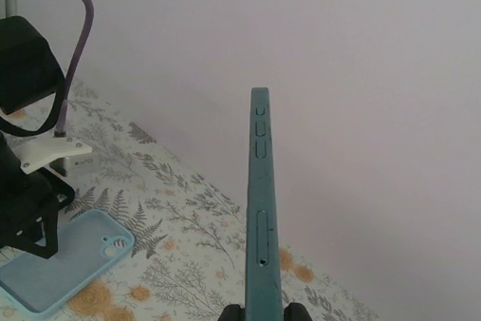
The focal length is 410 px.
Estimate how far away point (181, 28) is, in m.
0.555
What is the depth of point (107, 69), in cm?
67.0
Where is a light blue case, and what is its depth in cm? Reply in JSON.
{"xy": [37, 281], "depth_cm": 44.4}
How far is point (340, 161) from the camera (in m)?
0.518
